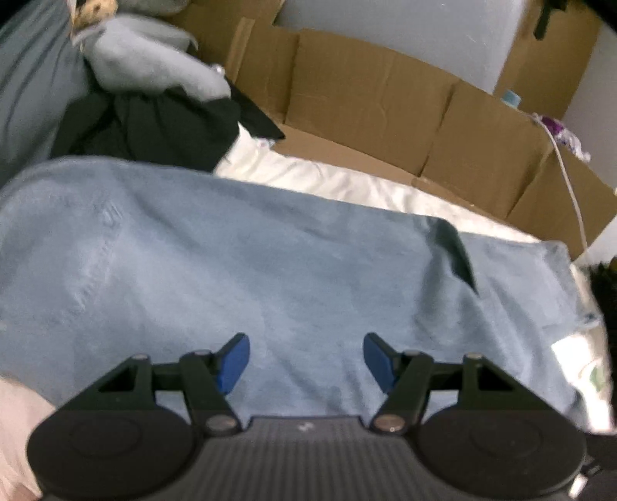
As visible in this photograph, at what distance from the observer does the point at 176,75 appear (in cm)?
25.4

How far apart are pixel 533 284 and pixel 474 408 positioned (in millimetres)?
351

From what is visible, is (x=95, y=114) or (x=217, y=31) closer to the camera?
(x=95, y=114)

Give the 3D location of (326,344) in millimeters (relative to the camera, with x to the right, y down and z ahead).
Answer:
(13, 67, 221)

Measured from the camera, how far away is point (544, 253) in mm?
349

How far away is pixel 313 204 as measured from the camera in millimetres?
309

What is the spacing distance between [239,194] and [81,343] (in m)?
0.21

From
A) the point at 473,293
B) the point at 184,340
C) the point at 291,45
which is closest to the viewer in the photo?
the point at 184,340

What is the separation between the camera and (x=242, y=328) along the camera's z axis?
0.695 ft

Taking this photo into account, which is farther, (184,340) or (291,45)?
(291,45)

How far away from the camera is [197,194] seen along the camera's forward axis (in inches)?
11.23

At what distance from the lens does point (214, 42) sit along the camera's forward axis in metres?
0.38

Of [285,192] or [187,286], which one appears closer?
[187,286]

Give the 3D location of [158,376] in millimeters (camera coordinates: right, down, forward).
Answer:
(-50, 38, 79)

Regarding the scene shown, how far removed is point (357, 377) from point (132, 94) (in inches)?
15.39

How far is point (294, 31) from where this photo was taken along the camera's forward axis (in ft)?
1.27

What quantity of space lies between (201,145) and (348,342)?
0.27 meters

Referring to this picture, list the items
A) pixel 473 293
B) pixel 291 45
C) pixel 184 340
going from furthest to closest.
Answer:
pixel 291 45 > pixel 473 293 > pixel 184 340

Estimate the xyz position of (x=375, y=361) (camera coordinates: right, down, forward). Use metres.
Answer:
(0.028, 0.043, 0.114)

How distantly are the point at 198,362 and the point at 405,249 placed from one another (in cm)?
25.6

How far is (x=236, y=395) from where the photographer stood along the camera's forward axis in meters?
0.18

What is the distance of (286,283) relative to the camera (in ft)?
0.80
